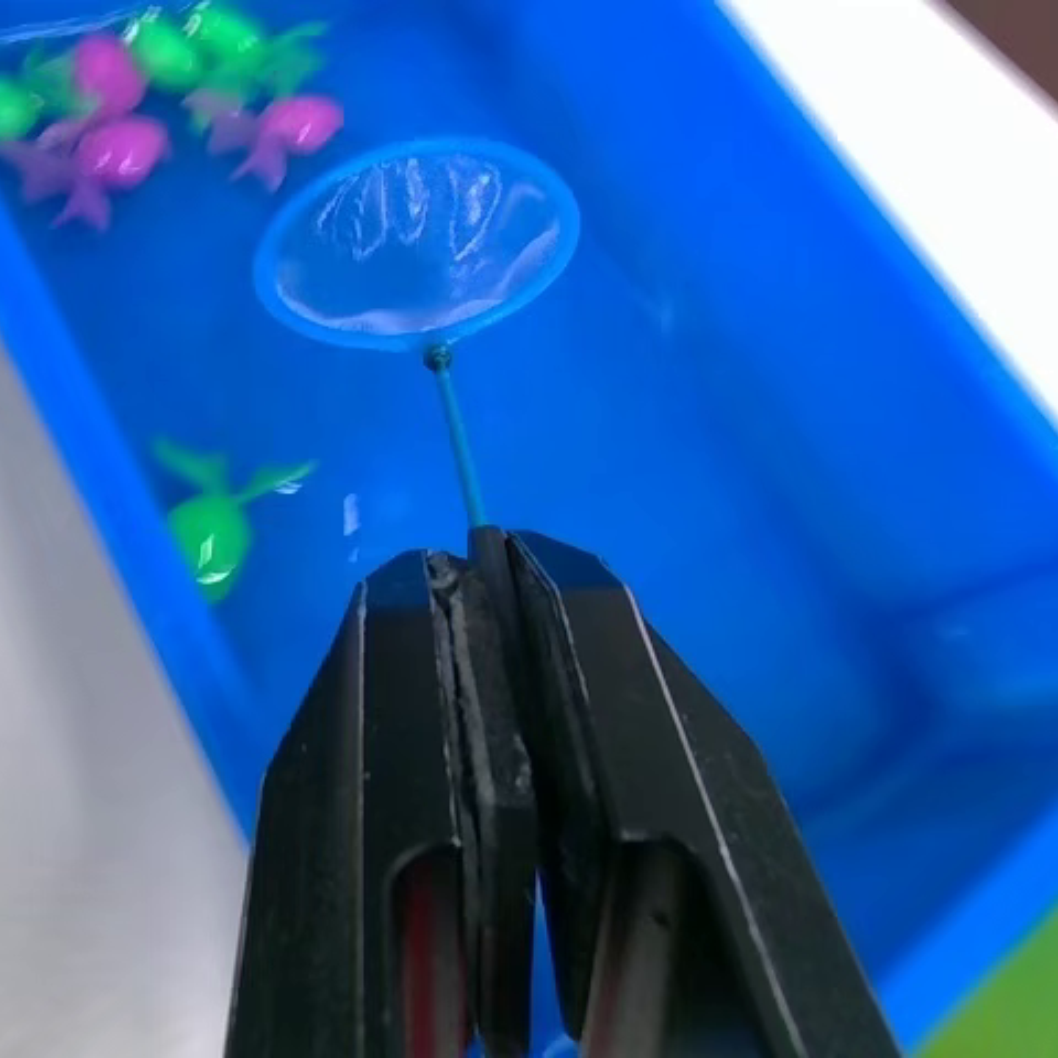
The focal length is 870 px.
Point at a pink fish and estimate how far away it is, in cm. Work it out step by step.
Pixel: (117, 153)
Endpoints: (24, 193), (157, 163)
Apparent size = √((157 − 24)² + (193 − 163)²) = 136 px
Actual size ≈ 3.4 cm
Depth = focal length × actual size ÷ apparent size = 870 × 3.4 ÷ 136 = 21.8 cm
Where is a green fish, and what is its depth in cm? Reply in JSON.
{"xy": [210, 527], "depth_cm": 18.5}
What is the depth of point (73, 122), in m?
0.221
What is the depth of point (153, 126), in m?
0.227
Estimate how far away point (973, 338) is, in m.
0.189
